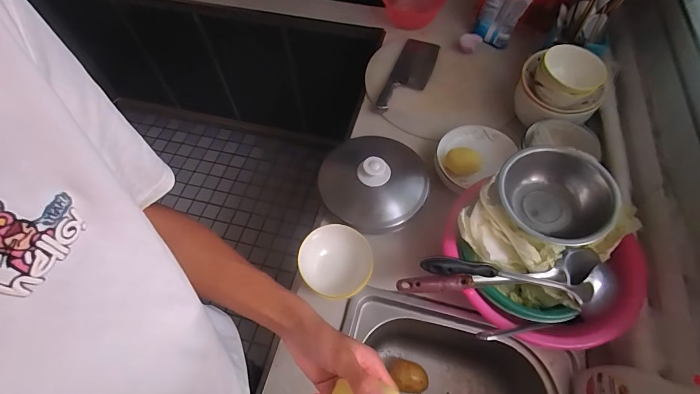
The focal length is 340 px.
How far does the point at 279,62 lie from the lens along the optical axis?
1388 mm

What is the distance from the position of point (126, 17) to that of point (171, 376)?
57.93 inches

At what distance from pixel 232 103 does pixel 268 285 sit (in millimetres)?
1484

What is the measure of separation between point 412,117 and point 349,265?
415 millimetres

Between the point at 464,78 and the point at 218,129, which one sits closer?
the point at 464,78

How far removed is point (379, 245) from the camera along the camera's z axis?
68.9 centimetres

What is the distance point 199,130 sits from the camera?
181.0 cm

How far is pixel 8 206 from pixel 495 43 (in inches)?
42.11

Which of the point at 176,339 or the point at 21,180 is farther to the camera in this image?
the point at 176,339

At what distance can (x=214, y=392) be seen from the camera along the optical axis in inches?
15.92

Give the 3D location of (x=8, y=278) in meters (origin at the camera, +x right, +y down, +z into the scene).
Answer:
(-0.208, 0.049, 0.210)

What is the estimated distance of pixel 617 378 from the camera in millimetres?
500

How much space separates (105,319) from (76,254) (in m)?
0.066

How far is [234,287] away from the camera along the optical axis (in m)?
0.394

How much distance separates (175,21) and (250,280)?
4.363 feet

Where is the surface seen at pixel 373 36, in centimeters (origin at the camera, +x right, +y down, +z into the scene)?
(7.5, -50.5, 108.7)

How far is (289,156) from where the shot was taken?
1.745 m

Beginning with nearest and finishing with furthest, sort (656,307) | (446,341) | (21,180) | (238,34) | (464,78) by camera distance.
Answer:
(21,180) < (656,307) < (446,341) < (464,78) < (238,34)

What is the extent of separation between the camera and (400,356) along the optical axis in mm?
744

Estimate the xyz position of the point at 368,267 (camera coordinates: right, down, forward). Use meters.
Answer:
(0.033, 0.127, 0.623)

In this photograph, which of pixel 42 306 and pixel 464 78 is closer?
pixel 42 306

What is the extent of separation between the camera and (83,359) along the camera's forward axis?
0.878ft

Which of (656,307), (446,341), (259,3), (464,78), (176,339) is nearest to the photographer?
(176,339)
